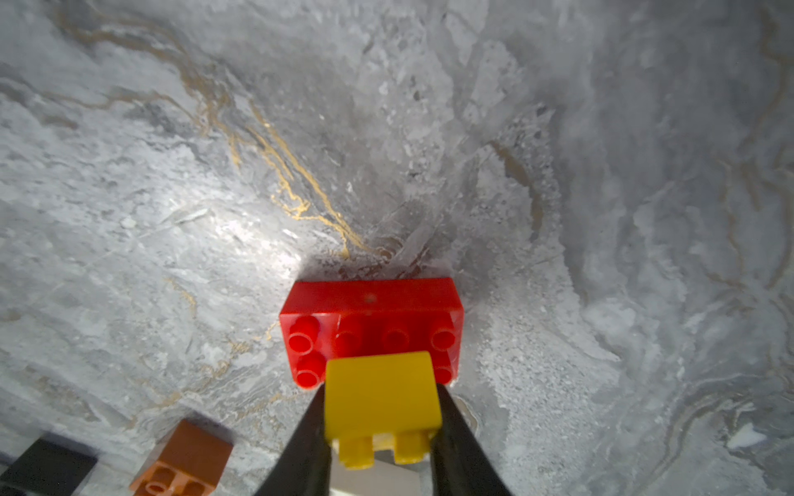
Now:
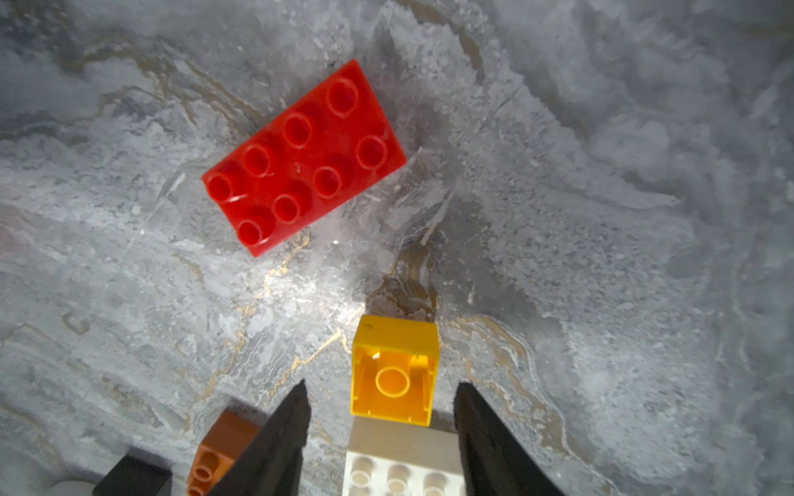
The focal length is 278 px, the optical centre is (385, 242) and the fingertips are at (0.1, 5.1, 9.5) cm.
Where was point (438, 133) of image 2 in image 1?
[482, 264]
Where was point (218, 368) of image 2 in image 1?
[186, 385]
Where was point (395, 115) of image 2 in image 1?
[452, 238]
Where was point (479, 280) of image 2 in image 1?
[465, 374]
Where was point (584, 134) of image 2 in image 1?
[585, 302]
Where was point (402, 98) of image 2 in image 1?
[464, 227]
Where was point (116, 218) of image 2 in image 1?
[97, 223]
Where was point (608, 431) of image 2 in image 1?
[508, 479]
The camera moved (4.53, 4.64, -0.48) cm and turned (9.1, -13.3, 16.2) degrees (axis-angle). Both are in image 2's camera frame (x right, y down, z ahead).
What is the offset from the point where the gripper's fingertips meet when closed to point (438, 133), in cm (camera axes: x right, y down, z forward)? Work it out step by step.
Same point in image 1: (482, 264)
Lens distortion: small
With the camera's turn undone = (482, 264) rotated by (-9.1, 13.3, -16.2) degrees = (574, 272)
Parallax in y = 272 - 133 = 139 px
Pixels from centre = 272 - 242 = 30 px
Depth = (focal length · move down - pixels from centre · move ahead) / parallax = (278 · 4.64 - 30 · (-0.48)) / 139 = (1289.92 - (-14.4)) / 139 = 1304.32 / 139 = 9.4 cm
Right of the camera ≈ 1.8 cm
Down from the camera ≈ -3.4 cm
Offset = (right, down, depth) - fingertips = (1.8, -3.4, 9.4) - (0.1, 5.1, 9.5) = (1.7, -8.5, -0.1) cm
Between the fingers? no
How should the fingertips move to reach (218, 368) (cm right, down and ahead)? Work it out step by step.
Same point in image 1: (186, 385)
Lens distortion: small
With the camera's turn undone = (186, 385) rotated by (-9.1, 13.3, -16.2) degrees = (306, 468)
Parallax in y = 468 - 368 = 100 px
Pixels from centre = 468 - 242 = 226 px
Depth = (focal length · move down - pixels from centre · move ahead) / parallax = (278 · 4.64 - 226 · (-0.48)) / 100 = (1289.92 - (-108.48)) / 100 = 1398.4 / 100 = 14.0 cm
Right of the camera ≈ -8.4 cm
Down from the camera ≈ 5.9 cm
Offset = (right, down, depth) - fingertips = (-8.4, 5.9, 14.0) - (0.1, 5.1, 9.5) = (-8.5, 0.8, 4.5) cm
Between the fingers? no
